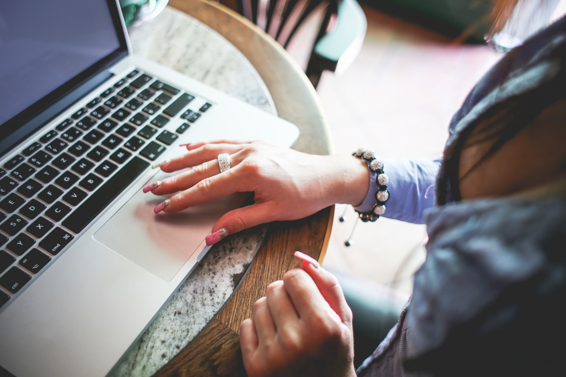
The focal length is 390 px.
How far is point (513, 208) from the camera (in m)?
0.180
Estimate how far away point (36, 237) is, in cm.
25.9
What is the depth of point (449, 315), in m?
0.191
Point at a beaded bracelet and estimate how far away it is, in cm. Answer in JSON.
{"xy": [379, 182], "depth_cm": 32.9}
